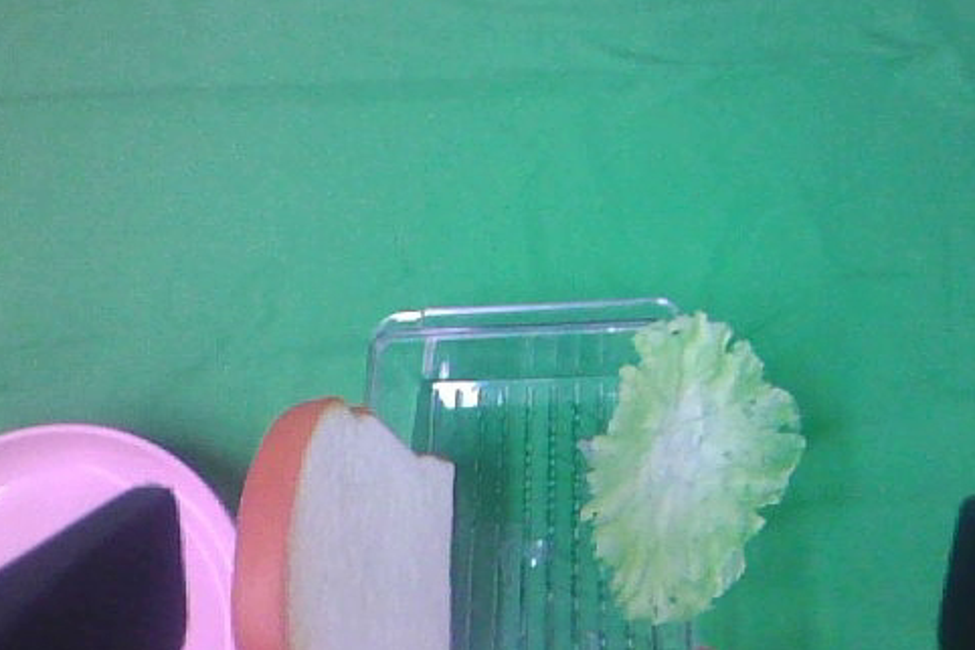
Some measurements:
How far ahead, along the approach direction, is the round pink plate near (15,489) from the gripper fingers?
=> 31 cm
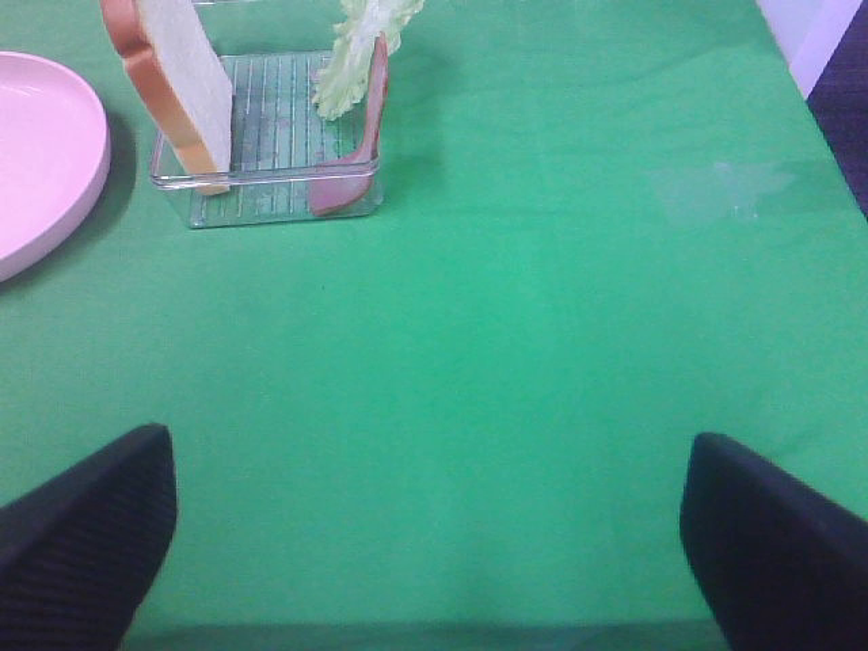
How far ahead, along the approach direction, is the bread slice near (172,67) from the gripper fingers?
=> 29 cm
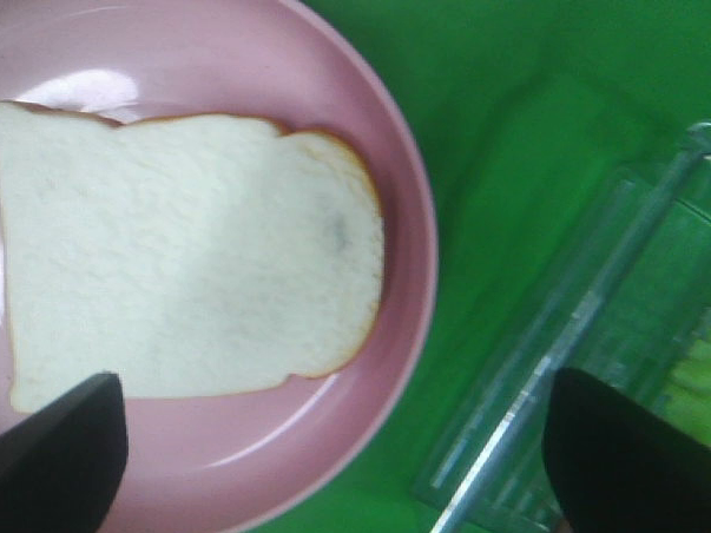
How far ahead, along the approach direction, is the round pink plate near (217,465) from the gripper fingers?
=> 9 cm
